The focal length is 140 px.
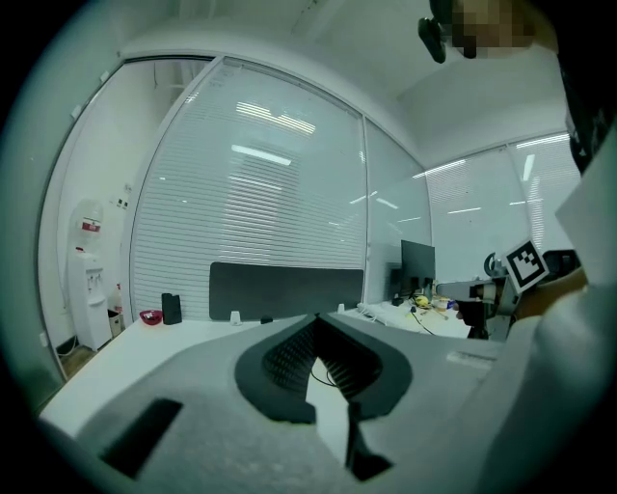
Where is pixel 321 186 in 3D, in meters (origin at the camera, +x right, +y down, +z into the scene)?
(0.060, -0.319, 0.769)

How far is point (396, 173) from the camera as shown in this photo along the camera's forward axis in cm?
117.6

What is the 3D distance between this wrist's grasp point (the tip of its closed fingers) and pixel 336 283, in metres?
0.666

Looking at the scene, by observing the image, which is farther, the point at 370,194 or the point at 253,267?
the point at 370,194

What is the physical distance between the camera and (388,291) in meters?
1.023

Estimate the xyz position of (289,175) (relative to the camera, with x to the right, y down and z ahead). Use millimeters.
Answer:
(-105, -347, 684)

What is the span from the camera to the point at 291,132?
2.285ft

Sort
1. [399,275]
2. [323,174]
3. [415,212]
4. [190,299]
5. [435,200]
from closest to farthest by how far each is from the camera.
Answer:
[190,299]
[323,174]
[399,275]
[415,212]
[435,200]

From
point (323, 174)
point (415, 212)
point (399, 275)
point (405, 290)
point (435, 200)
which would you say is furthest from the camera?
point (435, 200)

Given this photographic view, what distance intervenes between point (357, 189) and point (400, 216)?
550 millimetres

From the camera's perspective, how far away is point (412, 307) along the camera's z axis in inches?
26.52

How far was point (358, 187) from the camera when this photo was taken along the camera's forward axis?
35.60 inches

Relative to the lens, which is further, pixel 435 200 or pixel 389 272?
pixel 435 200

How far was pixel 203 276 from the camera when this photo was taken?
1.620ft

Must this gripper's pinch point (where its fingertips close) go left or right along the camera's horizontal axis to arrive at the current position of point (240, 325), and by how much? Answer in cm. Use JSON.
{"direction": "left", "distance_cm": 29.0}

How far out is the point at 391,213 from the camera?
1077mm

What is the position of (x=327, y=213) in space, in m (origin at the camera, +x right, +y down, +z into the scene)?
(0.091, -0.167, 0.778)

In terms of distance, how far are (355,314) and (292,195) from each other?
0.714m

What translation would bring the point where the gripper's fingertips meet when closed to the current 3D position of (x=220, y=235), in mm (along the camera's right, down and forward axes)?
(-374, -87, 423)

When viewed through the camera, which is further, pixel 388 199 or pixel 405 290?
pixel 388 199

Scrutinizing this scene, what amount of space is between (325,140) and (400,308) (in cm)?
113.6

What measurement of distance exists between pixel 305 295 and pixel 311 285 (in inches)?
2.34

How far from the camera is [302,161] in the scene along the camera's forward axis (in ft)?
2.365

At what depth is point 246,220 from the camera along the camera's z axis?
58.4cm

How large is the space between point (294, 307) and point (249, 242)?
35.4 centimetres

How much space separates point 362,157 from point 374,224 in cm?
50.6

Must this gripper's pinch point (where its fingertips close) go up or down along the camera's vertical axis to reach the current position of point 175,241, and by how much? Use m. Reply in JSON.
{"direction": "up", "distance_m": 0.064}
